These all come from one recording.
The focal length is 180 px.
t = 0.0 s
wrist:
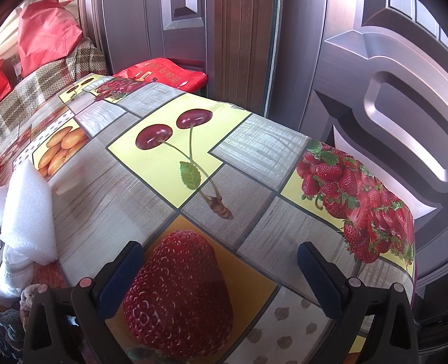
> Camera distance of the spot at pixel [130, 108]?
21.0 cm.
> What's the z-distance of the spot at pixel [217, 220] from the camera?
12.0 cm.
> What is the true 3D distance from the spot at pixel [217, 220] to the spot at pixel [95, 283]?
8.4 cm.
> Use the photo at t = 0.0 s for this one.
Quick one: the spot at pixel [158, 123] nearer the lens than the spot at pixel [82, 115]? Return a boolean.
True
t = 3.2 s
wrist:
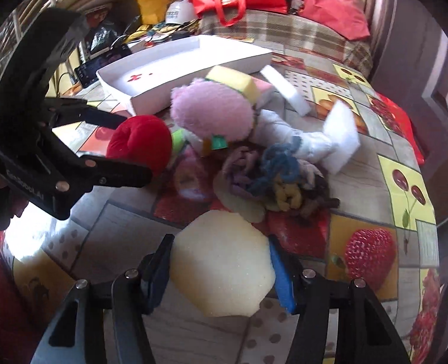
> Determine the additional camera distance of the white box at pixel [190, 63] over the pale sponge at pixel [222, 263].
24.8 cm.
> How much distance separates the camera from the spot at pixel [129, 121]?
15.2 cm.
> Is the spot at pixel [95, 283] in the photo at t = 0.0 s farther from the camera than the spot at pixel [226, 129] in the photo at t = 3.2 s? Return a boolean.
False
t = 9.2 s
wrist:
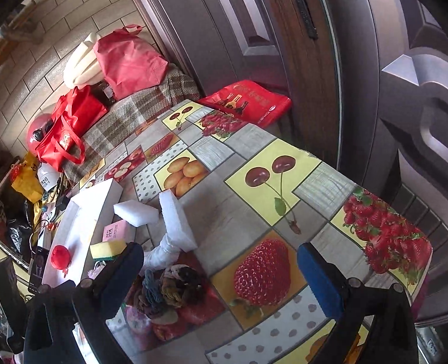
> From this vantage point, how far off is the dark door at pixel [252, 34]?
48.1 cm.
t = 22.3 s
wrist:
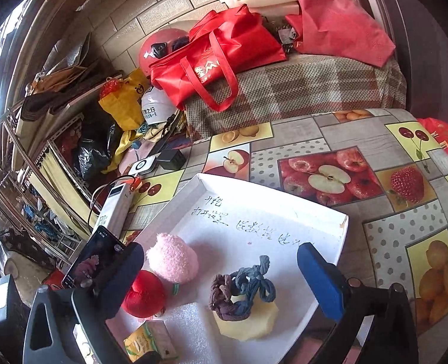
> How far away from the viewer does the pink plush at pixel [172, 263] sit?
20.0 cm.
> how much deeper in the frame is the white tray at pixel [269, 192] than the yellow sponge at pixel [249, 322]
9.4 cm.
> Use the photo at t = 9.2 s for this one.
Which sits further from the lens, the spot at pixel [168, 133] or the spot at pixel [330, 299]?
The spot at pixel [168, 133].
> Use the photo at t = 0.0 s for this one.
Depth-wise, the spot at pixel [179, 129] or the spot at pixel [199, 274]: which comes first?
The spot at pixel [199, 274].
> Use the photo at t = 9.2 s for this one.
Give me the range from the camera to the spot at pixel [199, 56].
64.2 cm.
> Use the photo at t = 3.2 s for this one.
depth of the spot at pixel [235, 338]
9.6 cm.
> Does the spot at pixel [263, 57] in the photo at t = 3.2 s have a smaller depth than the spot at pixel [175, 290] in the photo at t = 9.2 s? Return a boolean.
False
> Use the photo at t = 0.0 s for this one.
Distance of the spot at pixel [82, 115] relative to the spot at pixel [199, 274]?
29.3 cm.
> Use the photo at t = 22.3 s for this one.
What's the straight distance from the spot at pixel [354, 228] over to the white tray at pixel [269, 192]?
12.4 cm.
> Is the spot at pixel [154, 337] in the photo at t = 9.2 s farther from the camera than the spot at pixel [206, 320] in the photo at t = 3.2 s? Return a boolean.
True
